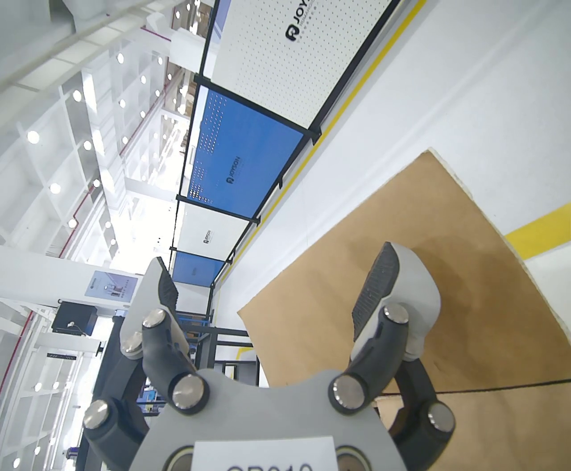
[INFO] the spot at pixel (287, 131) vs the spot at pixel (198, 177) nearer: the spot at pixel (287, 131)
[INFO] the spot at pixel (229, 218) vs the spot at pixel (402, 45) nearer: the spot at pixel (402, 45)
[INFO] the spot at pixel (460, 38) vs the spot at pixel (269, 111) nearer: the spot at pixel (460, 38)
[INFO] the spot at pixel (460, 38) to the spot at pixel (198, 177) straight line: 2.5m
[INFO] distance the spot at pixel (229, 218) to the spot at pixel (269, 111): 1.7m
[INFO] sensor-to-spot at pixel (371, 166) distance: 1.3m
